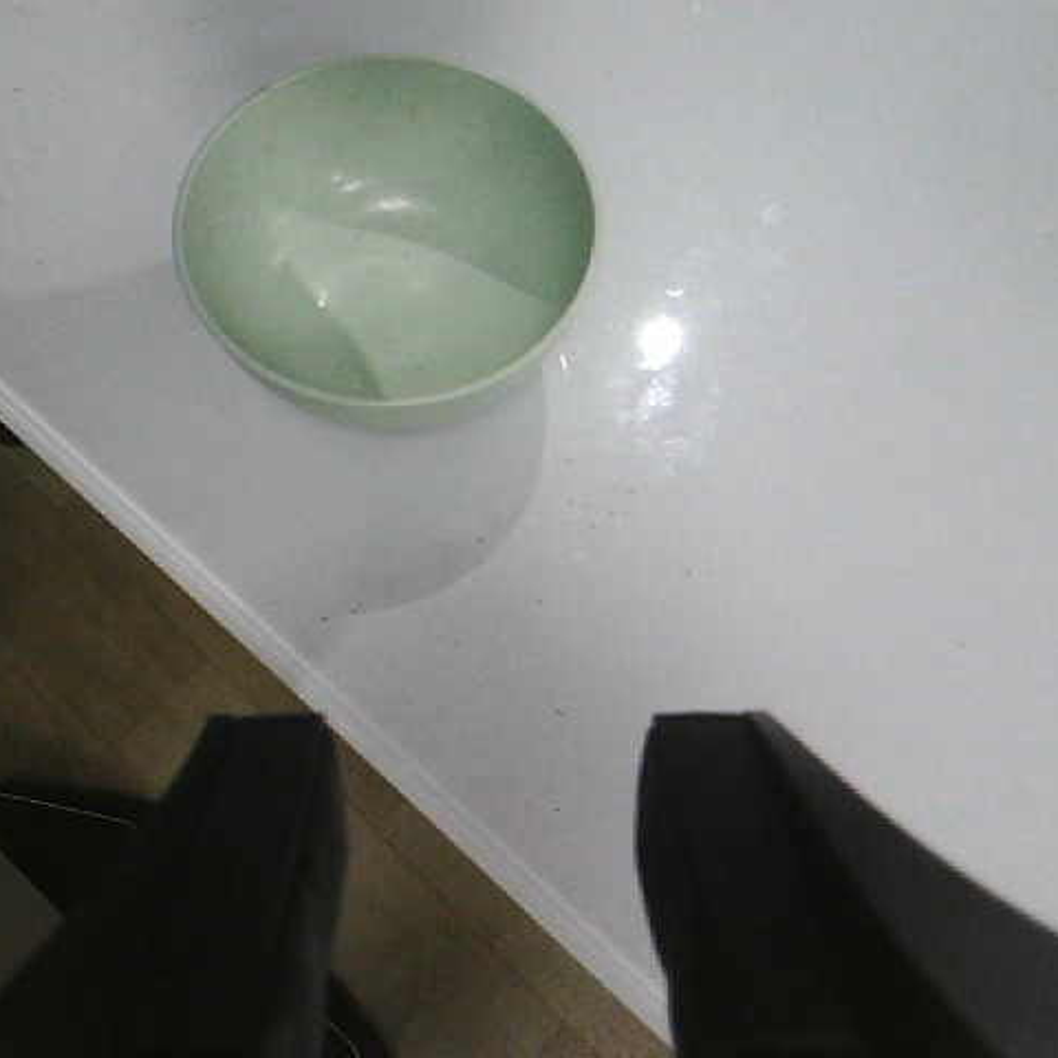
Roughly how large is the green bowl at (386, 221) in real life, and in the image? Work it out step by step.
True size: about 13.0 cm
Edges: (209, 136), (554, 328)
Apparent size = sqrt((554 - 209)^2 + (328 - 136)^2) = 395 px
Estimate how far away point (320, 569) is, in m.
0.368
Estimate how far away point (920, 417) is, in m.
0.398
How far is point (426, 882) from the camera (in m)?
1.070
